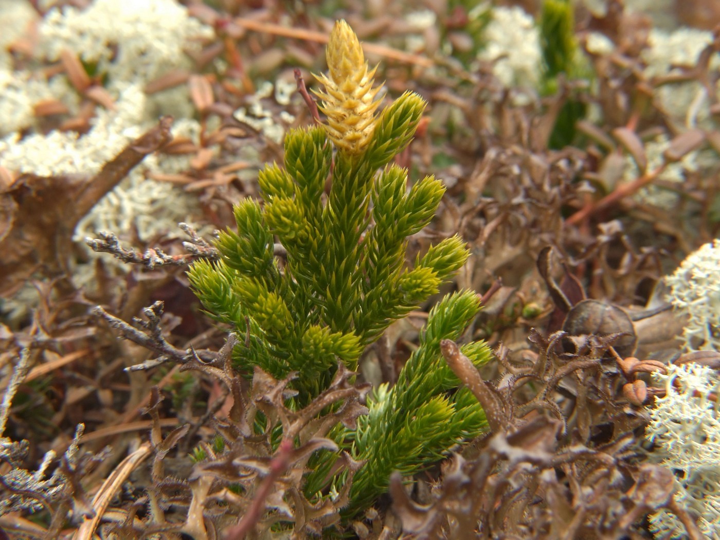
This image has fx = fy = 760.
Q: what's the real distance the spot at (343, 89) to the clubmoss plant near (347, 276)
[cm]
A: Around 2.4 cm.
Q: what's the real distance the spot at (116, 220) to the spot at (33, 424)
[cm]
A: Around 4.0 cm.
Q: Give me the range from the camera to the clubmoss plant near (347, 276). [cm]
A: Close to 9.7 cm.
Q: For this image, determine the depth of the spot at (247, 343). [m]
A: The camera is 0.096 m from the spot at (247, 343).
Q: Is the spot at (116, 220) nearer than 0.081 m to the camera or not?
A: No
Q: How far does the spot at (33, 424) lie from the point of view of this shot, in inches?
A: I'd estimate 4.9 in.
